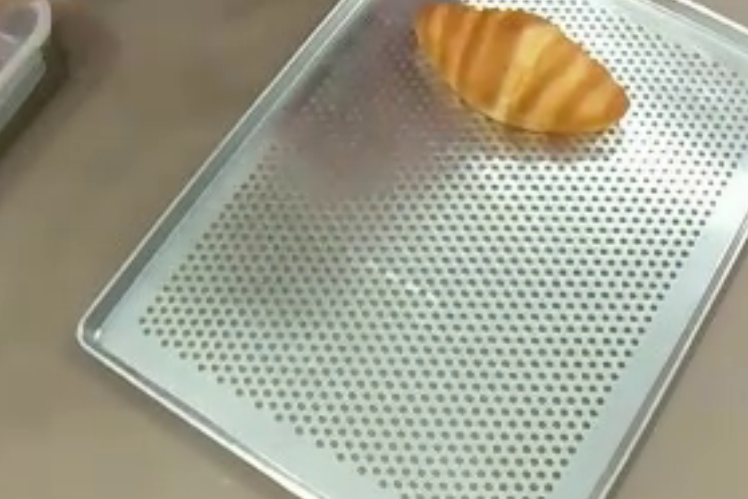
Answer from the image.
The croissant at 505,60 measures 2.6 inches across.
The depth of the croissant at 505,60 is 22.2 inches.
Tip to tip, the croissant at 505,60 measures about 5.6 inches.
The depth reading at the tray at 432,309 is 21.9 inches.
